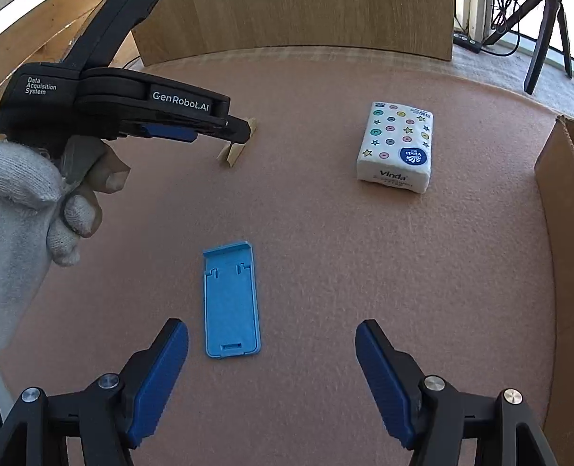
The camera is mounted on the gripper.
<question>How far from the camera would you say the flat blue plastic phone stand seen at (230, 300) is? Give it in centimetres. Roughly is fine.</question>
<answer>about 19 cm</answer>
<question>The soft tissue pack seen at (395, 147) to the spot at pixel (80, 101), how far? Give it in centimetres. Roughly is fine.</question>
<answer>about 20 cm</answer>
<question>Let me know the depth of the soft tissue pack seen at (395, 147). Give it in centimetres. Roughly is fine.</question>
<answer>about 19 cm</answer>
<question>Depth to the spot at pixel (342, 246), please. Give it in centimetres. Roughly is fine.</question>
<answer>about 20 cm</answer>
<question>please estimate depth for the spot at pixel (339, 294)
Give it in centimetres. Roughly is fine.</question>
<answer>about 18 cm</answer>
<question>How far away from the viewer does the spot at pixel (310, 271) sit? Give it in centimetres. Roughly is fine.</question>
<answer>about 19 cm</answer>
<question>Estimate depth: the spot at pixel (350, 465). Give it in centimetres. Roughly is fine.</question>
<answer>about 12 cm</answer>
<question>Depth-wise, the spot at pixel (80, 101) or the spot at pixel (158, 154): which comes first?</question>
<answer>the spot at pixel (80, 101)</answer>
